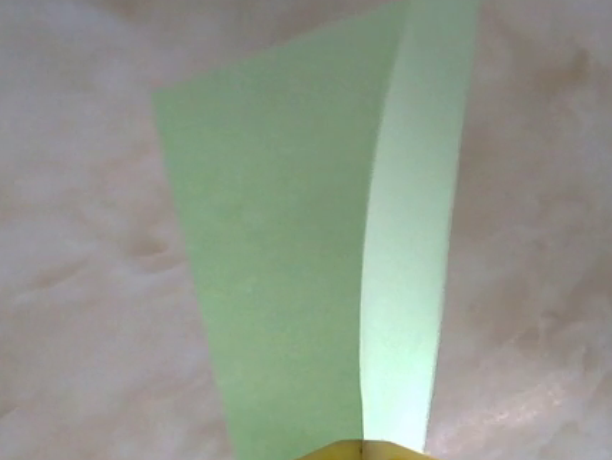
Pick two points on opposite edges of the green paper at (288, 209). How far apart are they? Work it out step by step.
Real size: about 9.4 cm
Edges: (185, 232), (455, 174)
Size in the image = sqrt((455 - 185)^2 + (232 - 174)^2) = 276 px
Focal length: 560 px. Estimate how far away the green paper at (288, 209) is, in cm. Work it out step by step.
Depth = focal length * real size / size in the image = 560 * 9.4 / 276 = 19.1 cm
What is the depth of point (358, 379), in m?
0.20
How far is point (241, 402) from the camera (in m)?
0.21
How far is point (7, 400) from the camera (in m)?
0.21
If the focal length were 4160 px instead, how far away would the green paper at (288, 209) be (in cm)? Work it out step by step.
Depth = focal length * real size / size in the image = 4160 * 9.4 / 276 = 141.7 cm
